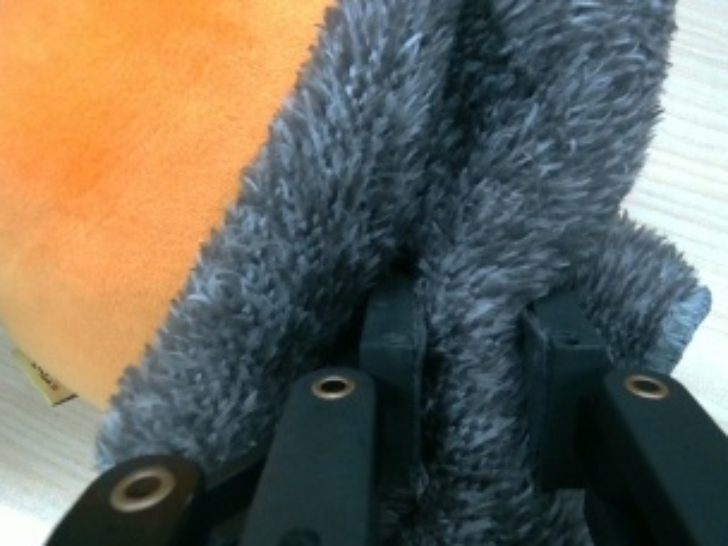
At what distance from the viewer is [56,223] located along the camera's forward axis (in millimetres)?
94

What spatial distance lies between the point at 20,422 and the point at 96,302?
0.112 metres

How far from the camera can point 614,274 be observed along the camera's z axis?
95mm

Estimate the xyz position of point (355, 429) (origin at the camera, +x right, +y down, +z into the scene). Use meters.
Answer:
(-0.001, 0.018, 0.061)

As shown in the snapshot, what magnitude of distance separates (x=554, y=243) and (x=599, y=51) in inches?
1.18

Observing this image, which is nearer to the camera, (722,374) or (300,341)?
(300,341)

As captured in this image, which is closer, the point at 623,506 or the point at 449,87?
the point at 623,506

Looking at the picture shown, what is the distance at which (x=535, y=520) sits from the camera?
0.266 feet

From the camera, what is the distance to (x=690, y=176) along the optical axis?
214mm

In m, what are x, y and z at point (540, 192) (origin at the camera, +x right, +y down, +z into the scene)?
(0.028, -0.013, 0.080)

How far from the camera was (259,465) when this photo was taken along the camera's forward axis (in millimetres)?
69

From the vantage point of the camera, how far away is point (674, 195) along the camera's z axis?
209 millimetres

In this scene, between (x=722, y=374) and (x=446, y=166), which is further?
(x=722, y=374)

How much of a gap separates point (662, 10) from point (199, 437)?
97 mm

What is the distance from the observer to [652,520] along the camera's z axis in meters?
0.051

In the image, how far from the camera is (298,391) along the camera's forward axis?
70 millimetres

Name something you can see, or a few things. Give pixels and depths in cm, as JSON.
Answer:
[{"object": "orange plush", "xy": [111, 164], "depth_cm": 9.3}]

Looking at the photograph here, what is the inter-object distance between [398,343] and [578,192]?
0.038 m
